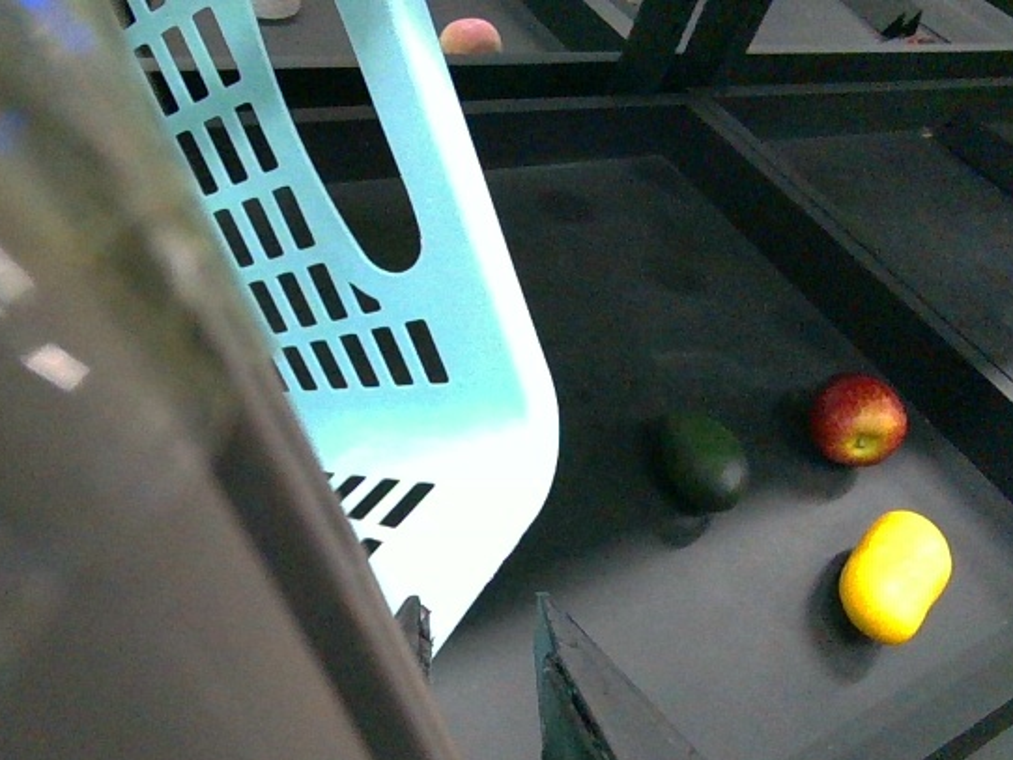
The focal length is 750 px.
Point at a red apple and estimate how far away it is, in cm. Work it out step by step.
Pixel: (856, 415)
Opposite edges: (810, 420), (907, 420)
Size in pixels = 907 - 810 = 97 px
Actual size ~ 7.7 cm
Distance from the camera = focal length * actual size / size in pixels = 750 * 7.7 / 97 = 59.5 cm
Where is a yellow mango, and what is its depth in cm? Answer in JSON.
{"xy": [894, 576], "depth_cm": 54.0}
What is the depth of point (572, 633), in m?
0.088
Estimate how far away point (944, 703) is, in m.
0.528
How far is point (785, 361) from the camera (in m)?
0.723
